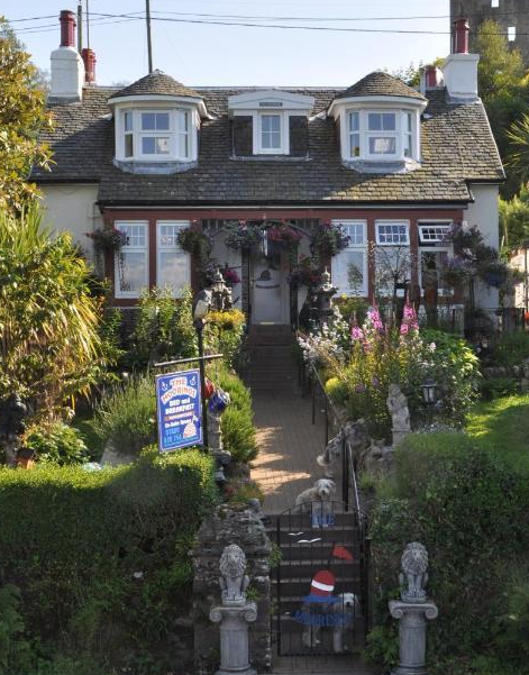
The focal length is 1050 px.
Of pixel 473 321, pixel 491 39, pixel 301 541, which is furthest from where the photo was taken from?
pixel 491 39

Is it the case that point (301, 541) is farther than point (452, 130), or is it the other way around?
point (452, 130)

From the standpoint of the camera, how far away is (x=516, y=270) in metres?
23.3

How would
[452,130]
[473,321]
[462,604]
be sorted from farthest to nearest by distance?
[452,130]
[473,321]
[462,604]

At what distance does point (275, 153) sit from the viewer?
24303mm

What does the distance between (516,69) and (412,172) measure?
1946 cm

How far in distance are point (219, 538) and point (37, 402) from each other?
407 centimetres

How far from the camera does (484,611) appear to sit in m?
8.81

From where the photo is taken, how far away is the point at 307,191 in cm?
2323

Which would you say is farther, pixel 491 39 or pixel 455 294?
pixel 491 39

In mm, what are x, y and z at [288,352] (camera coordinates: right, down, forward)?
(487, 301, 21682)

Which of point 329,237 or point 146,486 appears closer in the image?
point 146,486

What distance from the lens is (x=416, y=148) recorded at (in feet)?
79.0

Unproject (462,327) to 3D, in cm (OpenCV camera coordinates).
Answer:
(393, -20, 2088)

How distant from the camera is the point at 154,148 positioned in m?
23.7

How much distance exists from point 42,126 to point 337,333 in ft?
19.9

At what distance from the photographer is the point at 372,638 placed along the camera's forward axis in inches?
348

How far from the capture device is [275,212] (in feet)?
75.6

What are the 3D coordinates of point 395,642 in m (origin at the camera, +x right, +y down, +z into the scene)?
(1.10, 2.56, 8.76)

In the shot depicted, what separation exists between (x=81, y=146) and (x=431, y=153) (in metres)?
8.02

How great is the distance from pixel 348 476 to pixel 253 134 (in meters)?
13.0

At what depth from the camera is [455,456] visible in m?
9.08

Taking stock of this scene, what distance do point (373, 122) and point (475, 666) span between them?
1716 centimetres
